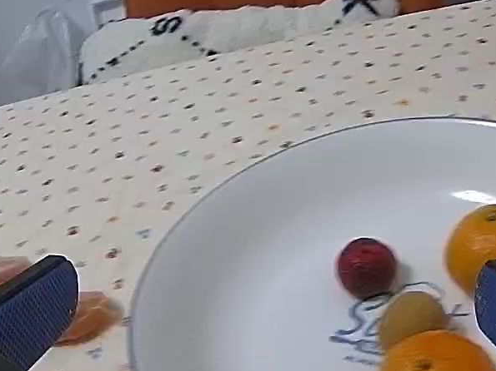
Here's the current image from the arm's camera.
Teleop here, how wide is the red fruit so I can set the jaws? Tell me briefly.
Best guess: 2.5 centimetres.
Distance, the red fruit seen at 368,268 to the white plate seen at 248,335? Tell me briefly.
They're about 5.7 centimetres apart.
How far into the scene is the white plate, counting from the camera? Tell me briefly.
24.7 centimetres.
